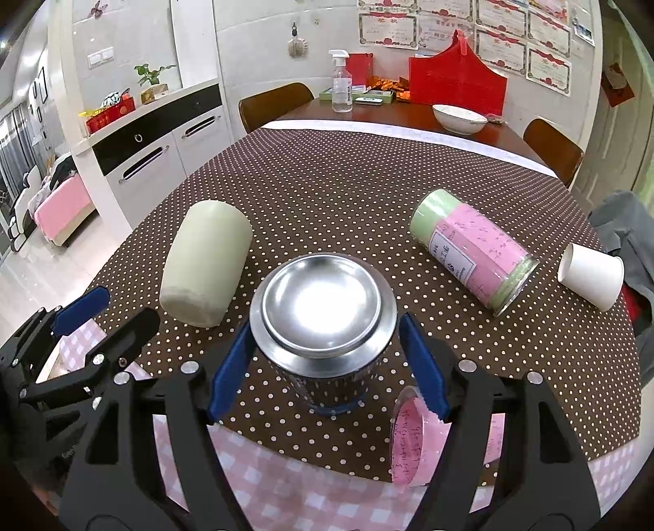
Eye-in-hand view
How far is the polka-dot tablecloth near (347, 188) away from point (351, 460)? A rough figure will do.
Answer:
35 cm
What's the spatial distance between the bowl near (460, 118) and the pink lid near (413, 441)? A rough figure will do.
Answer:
71 cm
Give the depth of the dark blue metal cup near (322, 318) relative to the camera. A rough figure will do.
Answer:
10 cm
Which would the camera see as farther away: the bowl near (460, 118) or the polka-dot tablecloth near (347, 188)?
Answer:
The bowl
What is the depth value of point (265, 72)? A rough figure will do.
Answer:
112 cm
